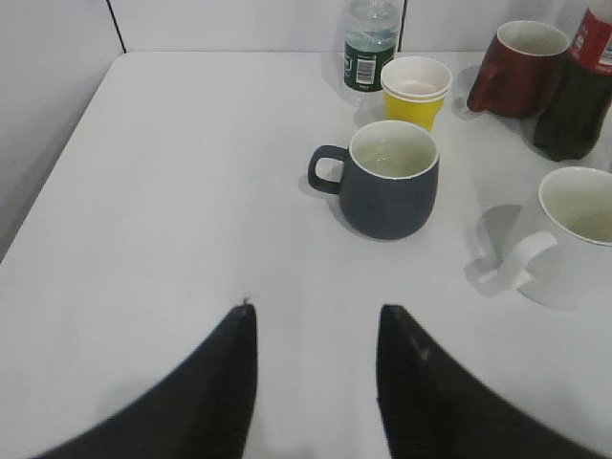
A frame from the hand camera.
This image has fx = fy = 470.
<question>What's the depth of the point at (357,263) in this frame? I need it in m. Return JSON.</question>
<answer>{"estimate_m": 0.423}</answer>
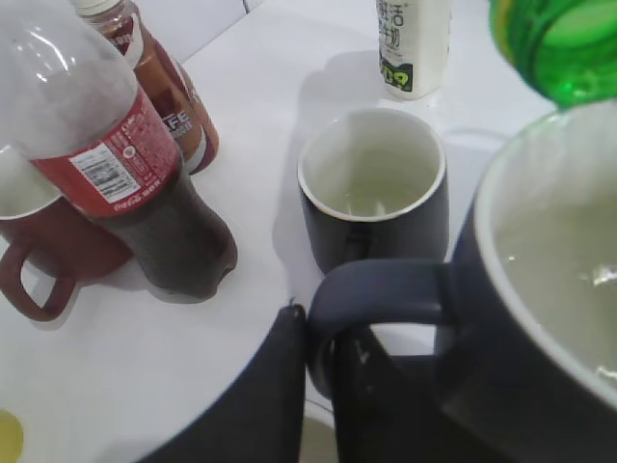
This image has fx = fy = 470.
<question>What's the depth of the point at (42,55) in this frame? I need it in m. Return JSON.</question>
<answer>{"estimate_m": 0.184}</answer>
